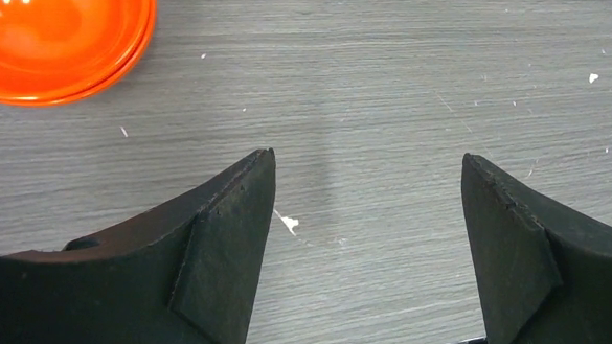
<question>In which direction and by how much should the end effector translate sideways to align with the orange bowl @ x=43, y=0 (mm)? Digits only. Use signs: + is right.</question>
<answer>-178</answer>
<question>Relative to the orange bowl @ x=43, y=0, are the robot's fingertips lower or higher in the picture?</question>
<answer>lower</answer>
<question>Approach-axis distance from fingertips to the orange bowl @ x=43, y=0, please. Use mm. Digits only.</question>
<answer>119</answer>
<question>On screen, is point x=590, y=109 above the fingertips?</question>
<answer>yes</answer>
